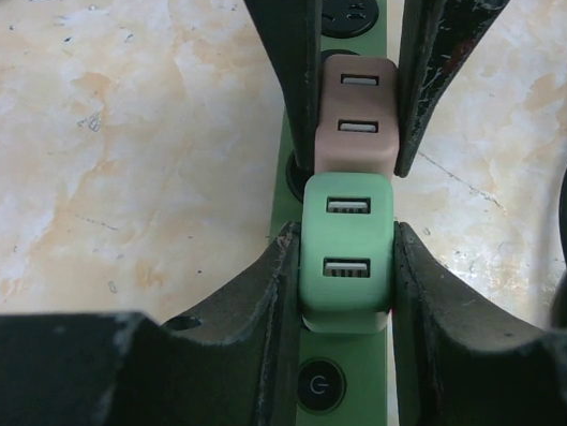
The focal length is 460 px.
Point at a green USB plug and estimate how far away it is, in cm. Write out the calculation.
Pixel: (348, 201)
Edge pixels: (344, 333), (349, 173)
Size in pixels = √((349 - 344)² + (333 - 173)²) = 160 px
Real size ≈ 4.4 cm
Distance = focal length × real size / size in pixels = 460 × 4.4 / 160 = 12.7 cm
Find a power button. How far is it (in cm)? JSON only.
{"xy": [319, 383], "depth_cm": 15.2}
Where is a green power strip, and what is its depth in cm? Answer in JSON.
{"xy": [342, 357], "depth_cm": 15.6}
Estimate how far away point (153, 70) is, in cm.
24.7
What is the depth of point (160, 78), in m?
0.245
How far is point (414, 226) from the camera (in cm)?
20.9
